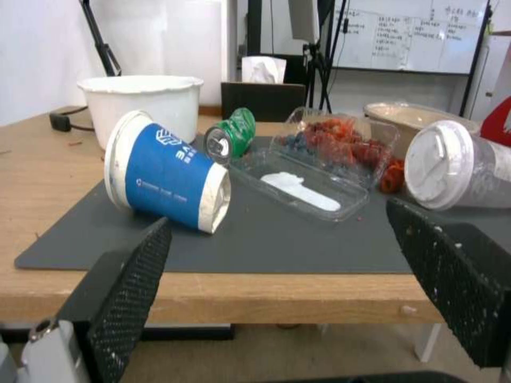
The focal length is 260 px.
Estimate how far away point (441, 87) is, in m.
2.759
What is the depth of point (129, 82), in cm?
57.1
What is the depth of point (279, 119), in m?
0.727
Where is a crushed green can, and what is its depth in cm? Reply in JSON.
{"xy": [232, 138], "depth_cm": 41.7}
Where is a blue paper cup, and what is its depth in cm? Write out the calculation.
Location: (164, 178)
Opposite edges: (105, 152), (230, 188)
Size in pixels = sqrt((230 - 105)^2 + (188 - 152)^2) = 130 px
True size ≈ 13.4 cm
Depth = focal length * true size / size in pixels = 260 * 13.4 / 130 = 26.8 cm
